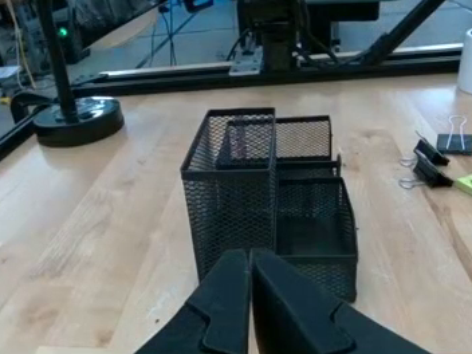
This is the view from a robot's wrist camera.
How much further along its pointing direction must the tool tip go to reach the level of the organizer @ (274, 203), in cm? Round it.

15 centimetres

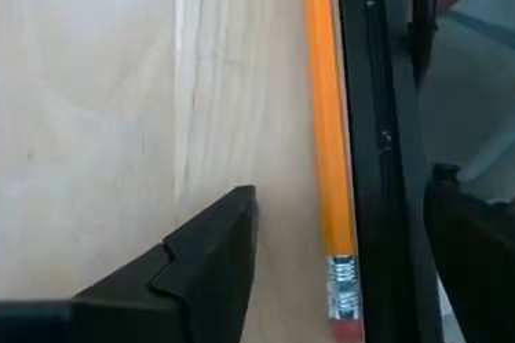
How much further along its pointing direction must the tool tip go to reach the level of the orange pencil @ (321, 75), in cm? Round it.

1 centimetre

